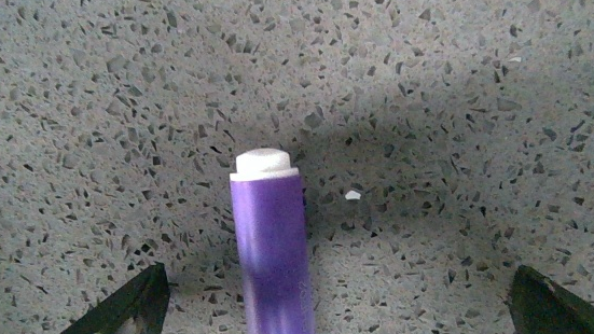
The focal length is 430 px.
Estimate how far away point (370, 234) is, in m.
0.104
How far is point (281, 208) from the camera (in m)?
0.093
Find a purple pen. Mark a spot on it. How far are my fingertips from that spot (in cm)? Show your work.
Where the fingertips would meet: pixel (335, 283), depth ≈ 10.2 cm
Purple pen: pixel (265, 185), depth ≈ 9.1 cm
Forward = object depth − fingertip depth = 9.1 − 10.2 = -1.1 cm
Right of the fingertips ≈ -1.6 cm
Down from the fingertips ≈ -2.3 cm
Distance = √(forward² + right² + down²) = √((-1.1)² + (-1.6)² + (-2.3)²) = 3.0 cm
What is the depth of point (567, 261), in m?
0.103
